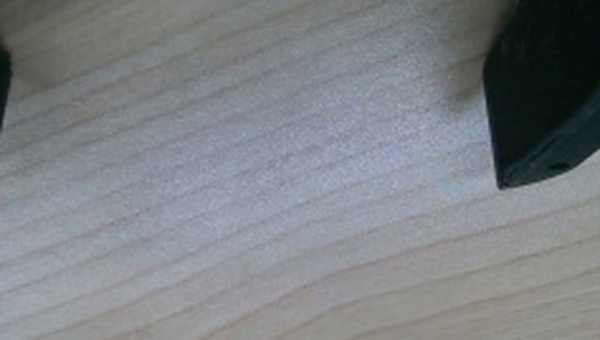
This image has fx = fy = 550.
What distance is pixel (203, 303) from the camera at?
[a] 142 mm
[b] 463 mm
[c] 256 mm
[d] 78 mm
a
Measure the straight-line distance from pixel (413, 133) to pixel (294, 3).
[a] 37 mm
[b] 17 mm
a
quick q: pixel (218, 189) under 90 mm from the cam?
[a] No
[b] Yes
a
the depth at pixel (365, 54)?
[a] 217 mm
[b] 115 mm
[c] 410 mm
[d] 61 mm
b
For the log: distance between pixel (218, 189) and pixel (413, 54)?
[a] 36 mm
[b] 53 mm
b
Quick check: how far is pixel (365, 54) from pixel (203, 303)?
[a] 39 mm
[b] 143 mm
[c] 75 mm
c
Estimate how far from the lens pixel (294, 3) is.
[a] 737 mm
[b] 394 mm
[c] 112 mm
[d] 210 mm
c
